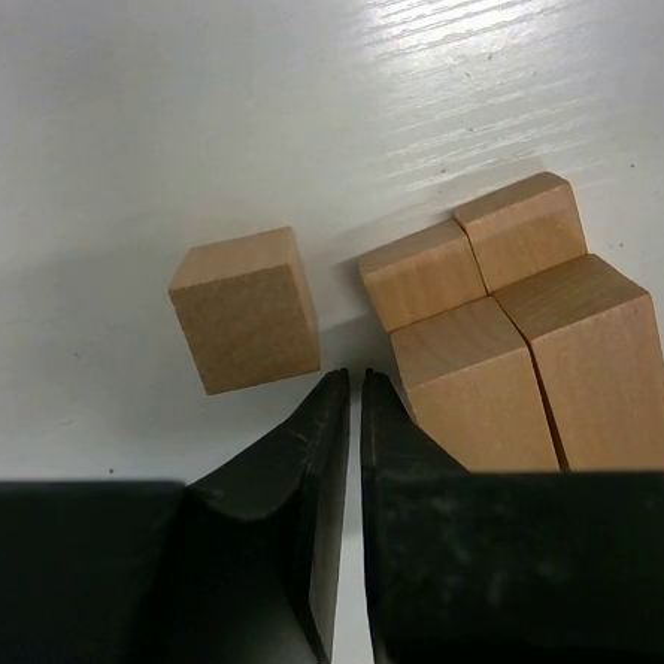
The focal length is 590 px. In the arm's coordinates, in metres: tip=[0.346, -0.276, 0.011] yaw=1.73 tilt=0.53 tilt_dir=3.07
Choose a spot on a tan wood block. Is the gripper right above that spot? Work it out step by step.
Tan wood block: at (467, 373)
Going straight down, the gripper lands at: (354, 379)
Gap right in the picture ≈ 0.018 m
Gap up in the picture ≈ 0.019 m
Picture right, in the arm's axes = (cos(yaw), sin(yaw)) = (cos(1.73), sin(1.73)) = (-0.159, 0.987)
Picture up, in the arm's axes = (-sin(yaw), cos(yaw)) = (-0.987, -0.159)
Move = gap right × picture right + gap up × picture up = 0.018 × (-0.159, 0.987) + 0.019 × (-0.987, -0.159) = (-0.022, 0.015) m
New position = tip + move = (0.346, -0.276) + (-0.022, 0.015) = (0.324, -0.261) m
Distance to move = √((-0.022)² + 0.015²) = 0.027 m
Lined up (within 0.02 m)? 0.027 ≥ 0.02, so no
